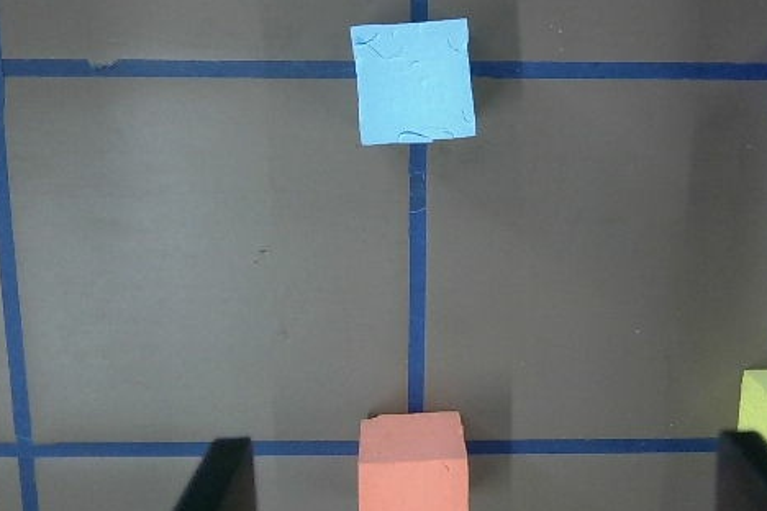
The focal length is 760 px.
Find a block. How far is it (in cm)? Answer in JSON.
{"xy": [412, 454], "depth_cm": 42.7}
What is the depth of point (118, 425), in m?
0.475
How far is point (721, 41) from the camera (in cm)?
44.2
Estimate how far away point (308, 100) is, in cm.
44.3
